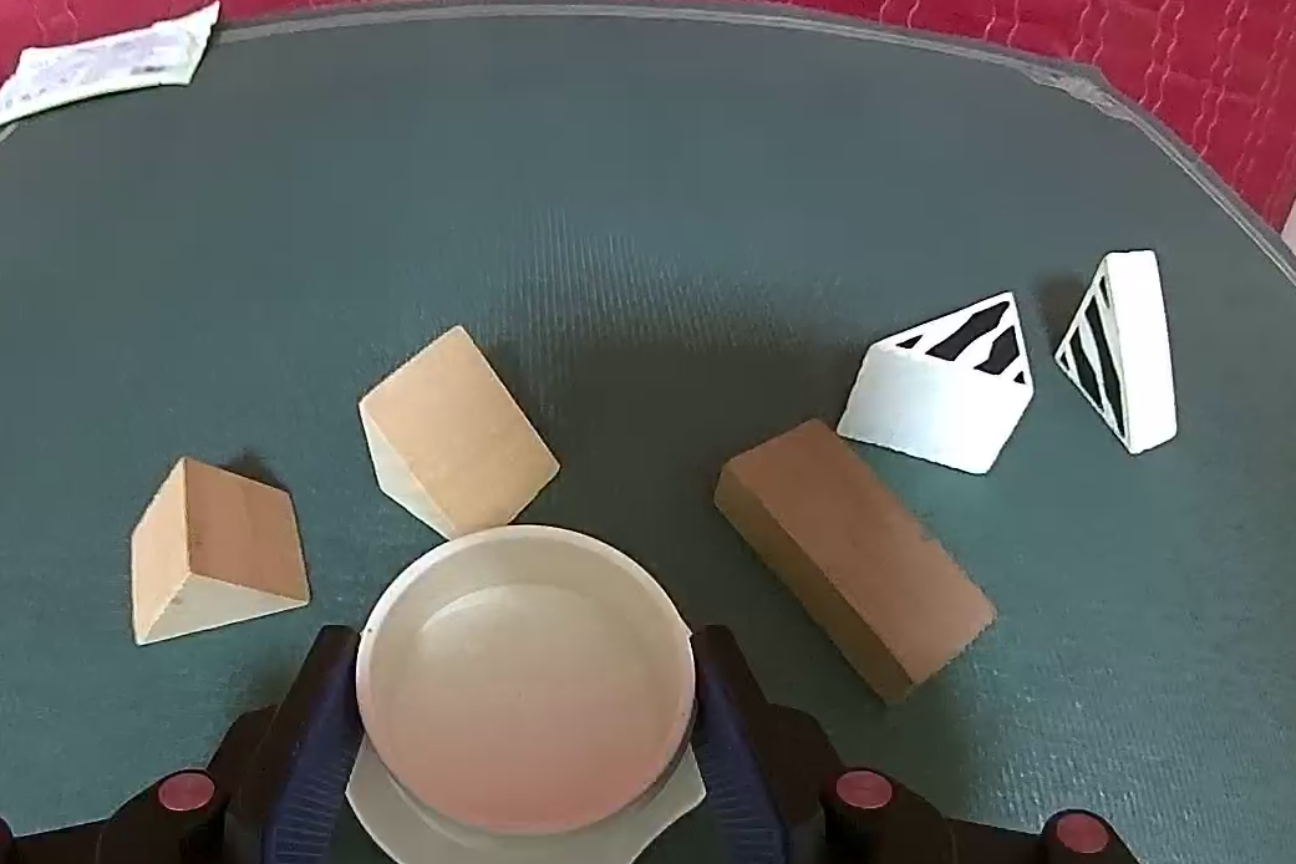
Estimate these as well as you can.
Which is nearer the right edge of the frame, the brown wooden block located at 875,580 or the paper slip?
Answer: the brown wooden block
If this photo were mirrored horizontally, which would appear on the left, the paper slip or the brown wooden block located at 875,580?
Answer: the brown wooden block
